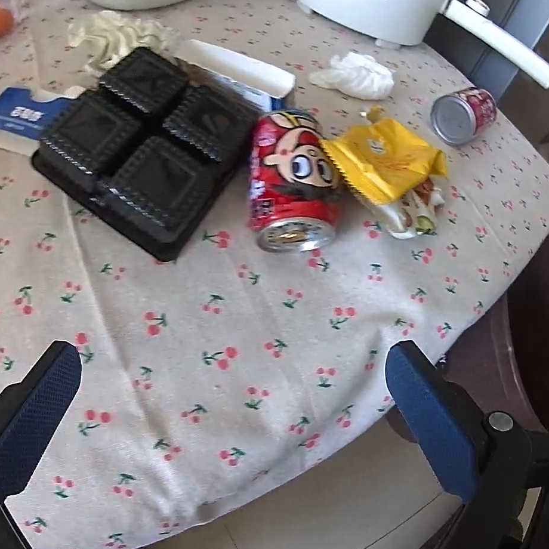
Does the width of the red can at column 294, row 182 exceed 1 in?

Yes.

On the screen, to get to the red can at column 294, row 182, which vertical direction does the white tissue at column 354, row 74 need to take?

Down.

Seen from the camera, does the red can at column 294, row 182 have to move closer or farther to get over to the white tissue at column 354, row 74?

Farther.

